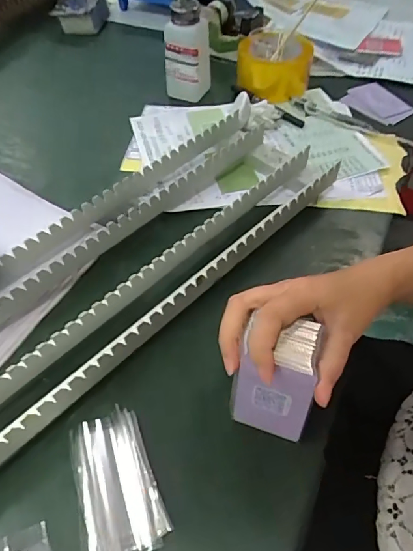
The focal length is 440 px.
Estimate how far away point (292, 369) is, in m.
0.309
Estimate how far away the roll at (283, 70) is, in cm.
66.6
